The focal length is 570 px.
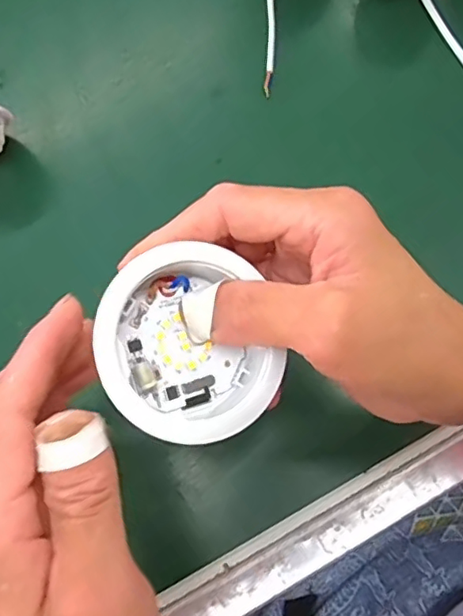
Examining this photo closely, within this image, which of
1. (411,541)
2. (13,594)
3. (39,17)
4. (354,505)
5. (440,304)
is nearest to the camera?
(13,594)

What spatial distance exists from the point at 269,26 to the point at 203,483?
1.125 feet

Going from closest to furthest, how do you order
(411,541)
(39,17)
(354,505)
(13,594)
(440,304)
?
1. (13,594)
2. (440,304)
3. (354,505)
4. (411,541)
5. (39,17)

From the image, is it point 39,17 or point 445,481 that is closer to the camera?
point 445,481

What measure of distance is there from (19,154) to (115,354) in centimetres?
24.5

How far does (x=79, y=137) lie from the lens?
39.5 cm

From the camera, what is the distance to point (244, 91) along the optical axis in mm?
401

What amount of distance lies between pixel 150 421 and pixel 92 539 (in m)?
0.041

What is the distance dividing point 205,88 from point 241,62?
0.110 feet

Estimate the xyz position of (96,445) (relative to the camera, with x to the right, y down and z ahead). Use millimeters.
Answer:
(-46, 47, 199)

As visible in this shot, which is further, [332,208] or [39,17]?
[39,17]

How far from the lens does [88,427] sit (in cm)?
19.9

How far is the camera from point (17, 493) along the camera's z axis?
19.1 cm

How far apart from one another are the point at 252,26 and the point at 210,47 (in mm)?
35

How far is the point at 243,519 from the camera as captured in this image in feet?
1.428

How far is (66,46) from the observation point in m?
0.420

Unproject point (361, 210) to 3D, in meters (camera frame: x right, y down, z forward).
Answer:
(0.049, -0.037, 0.213)

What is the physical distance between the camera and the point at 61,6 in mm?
439

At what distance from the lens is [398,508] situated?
1.048 feet

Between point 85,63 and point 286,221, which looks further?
point 85,63

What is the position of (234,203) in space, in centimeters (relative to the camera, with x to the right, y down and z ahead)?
(0.1, -3.9, 21.3)

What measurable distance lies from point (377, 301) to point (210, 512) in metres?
0.292

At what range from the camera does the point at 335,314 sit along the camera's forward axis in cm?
18.9
